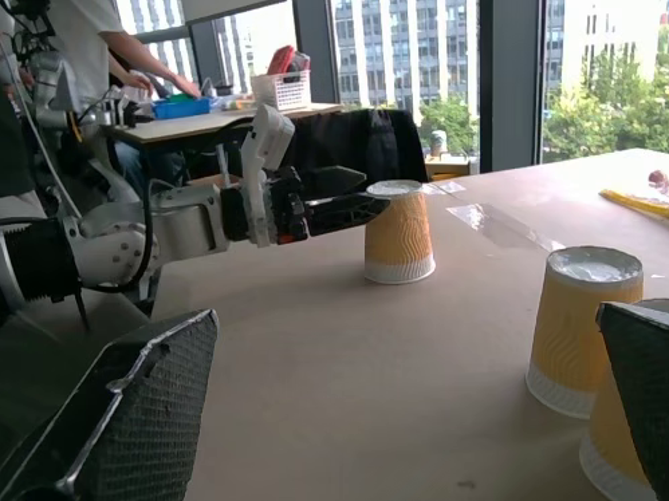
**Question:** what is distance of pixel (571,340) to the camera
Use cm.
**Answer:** approx. 29.3 cm

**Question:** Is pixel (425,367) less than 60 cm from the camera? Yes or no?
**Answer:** yes

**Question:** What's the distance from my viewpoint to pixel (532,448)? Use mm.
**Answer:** approx. 280 mm

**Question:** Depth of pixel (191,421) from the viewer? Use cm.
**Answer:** approx. 8.7 cm

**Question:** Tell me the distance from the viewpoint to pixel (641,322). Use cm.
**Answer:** approx. 8.5 cm

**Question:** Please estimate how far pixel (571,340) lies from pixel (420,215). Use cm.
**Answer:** approx. 22.5 cm

